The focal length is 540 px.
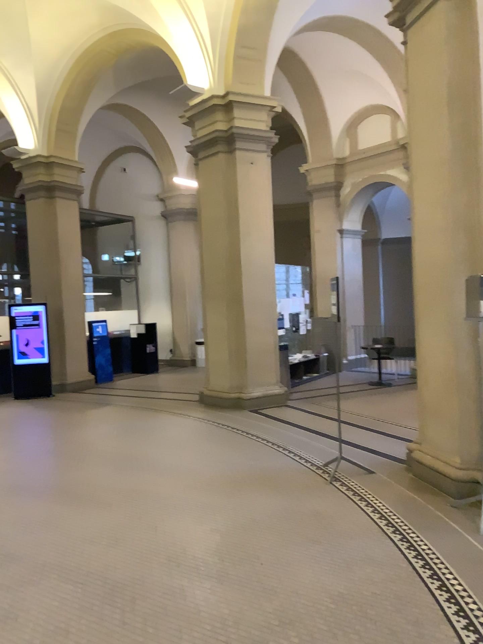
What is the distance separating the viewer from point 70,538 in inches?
147

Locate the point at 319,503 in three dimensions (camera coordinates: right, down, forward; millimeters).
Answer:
(616, 1466, 4172)

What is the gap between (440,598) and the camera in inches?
111

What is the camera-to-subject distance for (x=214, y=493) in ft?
14.7

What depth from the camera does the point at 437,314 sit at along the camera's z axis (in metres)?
4.42

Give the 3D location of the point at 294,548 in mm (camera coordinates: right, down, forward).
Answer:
(348, 1506, 3455)

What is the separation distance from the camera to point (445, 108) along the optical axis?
4223 mm

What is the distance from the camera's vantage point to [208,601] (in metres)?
2.90

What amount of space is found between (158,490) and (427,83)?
409 centimetres

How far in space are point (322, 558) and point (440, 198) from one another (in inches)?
113

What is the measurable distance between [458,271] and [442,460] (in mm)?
1550

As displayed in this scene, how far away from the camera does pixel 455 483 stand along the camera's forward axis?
4.23m

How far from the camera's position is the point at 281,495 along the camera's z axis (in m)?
4.36

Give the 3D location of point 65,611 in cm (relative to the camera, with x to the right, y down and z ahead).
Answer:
(-93, 158, 286)

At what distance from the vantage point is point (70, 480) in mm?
4906

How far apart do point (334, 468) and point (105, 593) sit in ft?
8.29
